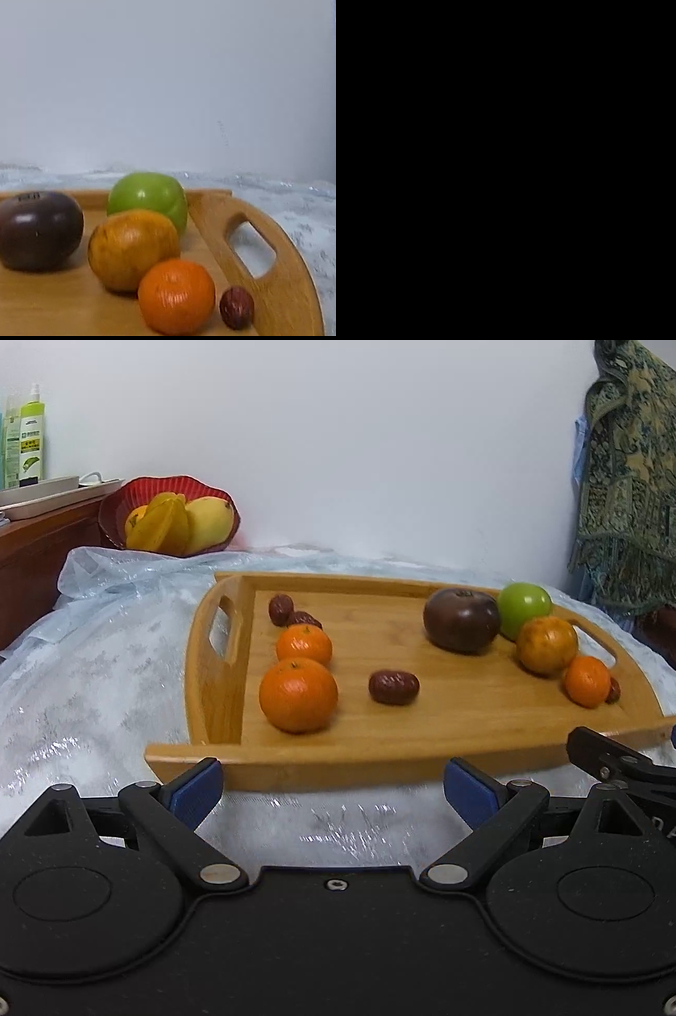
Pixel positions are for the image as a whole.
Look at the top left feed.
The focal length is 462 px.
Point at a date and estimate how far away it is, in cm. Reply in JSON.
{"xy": [237, 308], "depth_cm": 23.1}
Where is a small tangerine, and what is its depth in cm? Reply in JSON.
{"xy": [176, 297], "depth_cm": 22.3}
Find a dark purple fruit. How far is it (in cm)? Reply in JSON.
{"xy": [34, 231], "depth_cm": 28.4}
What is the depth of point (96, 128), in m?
0.725
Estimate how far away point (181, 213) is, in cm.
31.4
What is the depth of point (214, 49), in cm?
67.9
